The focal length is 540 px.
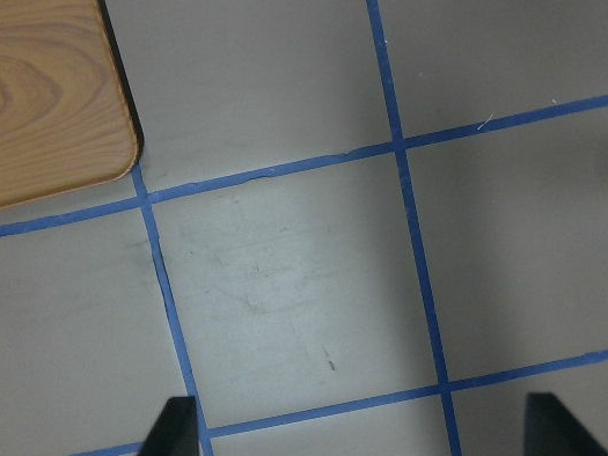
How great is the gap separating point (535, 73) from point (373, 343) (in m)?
0.29

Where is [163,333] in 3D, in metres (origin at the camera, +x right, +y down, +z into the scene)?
(-0.135, 0.102, 0.524)

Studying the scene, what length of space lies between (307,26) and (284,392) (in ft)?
1.14

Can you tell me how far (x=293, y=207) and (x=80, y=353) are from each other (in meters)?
0.25

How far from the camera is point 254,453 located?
1.772 feet

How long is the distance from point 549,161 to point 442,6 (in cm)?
17.0

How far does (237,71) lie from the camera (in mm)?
481

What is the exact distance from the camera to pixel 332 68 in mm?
477

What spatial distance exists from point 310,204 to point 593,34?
0.965 feet

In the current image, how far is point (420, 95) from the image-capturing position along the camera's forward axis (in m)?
0.48

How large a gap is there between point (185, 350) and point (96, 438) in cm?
13.1

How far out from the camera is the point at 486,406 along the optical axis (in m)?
0.52

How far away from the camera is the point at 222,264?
510mm

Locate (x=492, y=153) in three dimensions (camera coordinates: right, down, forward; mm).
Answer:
(173, -68, 484)

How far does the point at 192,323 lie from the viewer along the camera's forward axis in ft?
1.71

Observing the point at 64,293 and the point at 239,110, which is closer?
the point at 239,110

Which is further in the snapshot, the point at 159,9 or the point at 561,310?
the point at 561,310

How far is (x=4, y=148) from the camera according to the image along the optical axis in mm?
497

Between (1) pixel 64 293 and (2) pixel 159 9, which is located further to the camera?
(1) pixel 64 293

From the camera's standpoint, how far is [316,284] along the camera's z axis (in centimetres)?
51.0

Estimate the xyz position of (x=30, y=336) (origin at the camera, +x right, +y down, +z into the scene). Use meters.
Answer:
(-0.265, 0.105, 0.529)
